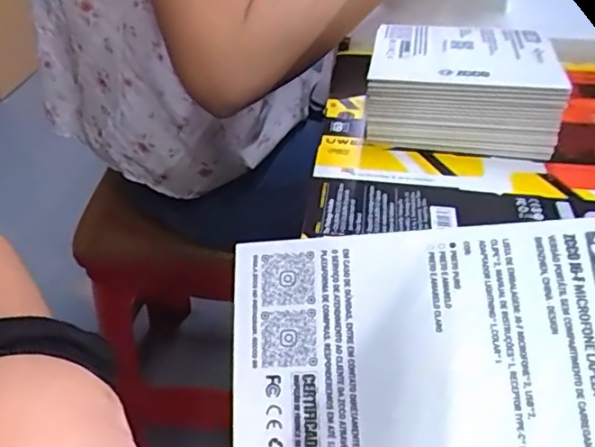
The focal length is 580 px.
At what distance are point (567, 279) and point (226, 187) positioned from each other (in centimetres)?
51.0

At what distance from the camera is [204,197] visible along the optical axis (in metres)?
0.654

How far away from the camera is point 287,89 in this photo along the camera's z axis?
71.9cm

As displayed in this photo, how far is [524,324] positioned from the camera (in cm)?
16.1

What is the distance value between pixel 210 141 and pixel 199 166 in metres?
0.032

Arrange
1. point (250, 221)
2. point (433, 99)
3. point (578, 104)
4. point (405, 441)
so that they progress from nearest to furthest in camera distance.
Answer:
point (405, 441)
point (433, 99)
point (578, 104)
point (250, 221)

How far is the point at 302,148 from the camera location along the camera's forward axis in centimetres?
67.2

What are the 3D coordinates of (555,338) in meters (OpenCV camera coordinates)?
(0.071, 0.031, 0.158)

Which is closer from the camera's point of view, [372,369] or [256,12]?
[372,369]

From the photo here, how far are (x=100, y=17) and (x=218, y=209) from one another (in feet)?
0.753

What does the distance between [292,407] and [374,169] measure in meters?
0.222

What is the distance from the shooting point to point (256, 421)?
0.541 feet

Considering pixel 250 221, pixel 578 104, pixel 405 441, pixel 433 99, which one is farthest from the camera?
pixel 250 221

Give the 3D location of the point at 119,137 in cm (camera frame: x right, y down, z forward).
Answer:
(-19.2, -9.3, 62.1)

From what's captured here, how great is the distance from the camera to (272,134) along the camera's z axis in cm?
69.5

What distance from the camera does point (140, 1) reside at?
1.796 ft

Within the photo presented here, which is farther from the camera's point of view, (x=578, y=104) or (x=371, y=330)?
(x=578, y=104)

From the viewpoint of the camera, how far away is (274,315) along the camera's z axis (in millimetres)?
173

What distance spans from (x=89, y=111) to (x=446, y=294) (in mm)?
581

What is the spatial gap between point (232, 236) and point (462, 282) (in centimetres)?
51.5

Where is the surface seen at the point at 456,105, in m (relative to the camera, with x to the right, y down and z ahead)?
(0.100, -0.074, 0.361)

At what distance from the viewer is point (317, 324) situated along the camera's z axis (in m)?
0.170

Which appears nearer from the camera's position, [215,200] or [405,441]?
[405,441]
